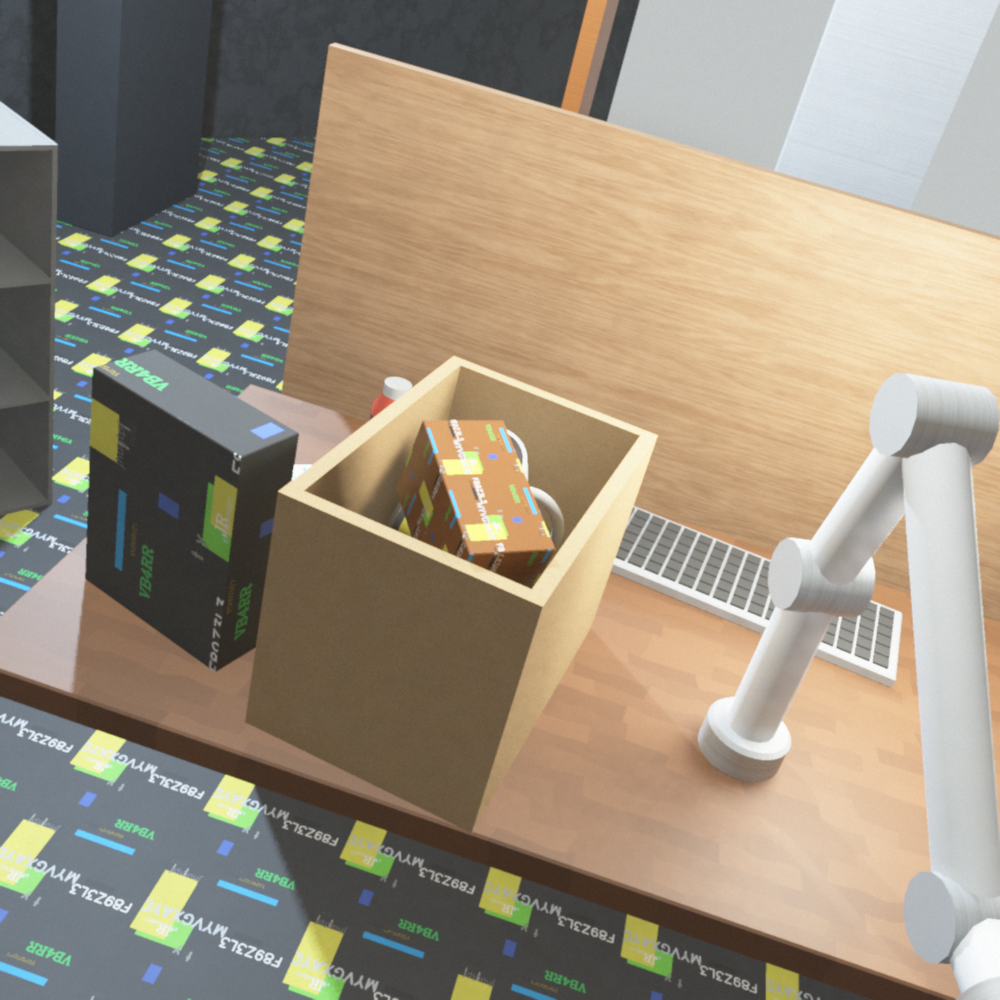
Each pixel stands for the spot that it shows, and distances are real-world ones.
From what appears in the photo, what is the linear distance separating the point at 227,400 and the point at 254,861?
1.00 meters

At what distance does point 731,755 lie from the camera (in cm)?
92.9

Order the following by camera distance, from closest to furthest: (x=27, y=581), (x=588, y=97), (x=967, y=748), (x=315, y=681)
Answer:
1. (x=967, y=748)
2. (x=315, y=681)
3. (x=27, y=581)
4. (x=588, y=97)

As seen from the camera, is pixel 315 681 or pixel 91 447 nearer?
pixel 315 681

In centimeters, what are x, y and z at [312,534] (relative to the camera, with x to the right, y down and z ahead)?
(-13.0, 2.4, 76.0)

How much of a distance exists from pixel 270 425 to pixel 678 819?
45.2 centimetres

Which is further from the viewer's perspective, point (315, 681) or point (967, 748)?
point (315, 681)

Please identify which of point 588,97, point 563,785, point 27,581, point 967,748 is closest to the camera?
point 967,748

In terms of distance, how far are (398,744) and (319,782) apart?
0.07 metres

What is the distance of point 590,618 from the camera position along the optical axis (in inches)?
40.82

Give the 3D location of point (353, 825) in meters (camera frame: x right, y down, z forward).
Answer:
(-0.231, 0.514, 1.734)

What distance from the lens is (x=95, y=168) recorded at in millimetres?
3341

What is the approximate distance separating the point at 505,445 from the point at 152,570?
0.32m

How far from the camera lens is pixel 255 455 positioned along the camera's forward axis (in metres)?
0.81

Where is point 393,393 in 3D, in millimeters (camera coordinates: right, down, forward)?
(-115, -115, 1190)

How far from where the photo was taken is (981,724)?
71.3 centimetres

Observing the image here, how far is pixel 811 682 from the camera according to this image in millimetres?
1083

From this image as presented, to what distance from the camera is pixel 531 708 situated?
2.869ft

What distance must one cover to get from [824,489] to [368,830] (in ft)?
2.91

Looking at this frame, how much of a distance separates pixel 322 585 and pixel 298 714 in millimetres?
126

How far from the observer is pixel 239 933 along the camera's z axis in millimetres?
1532

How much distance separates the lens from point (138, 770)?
1.73 m

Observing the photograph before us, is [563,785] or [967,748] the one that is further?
[563,785]
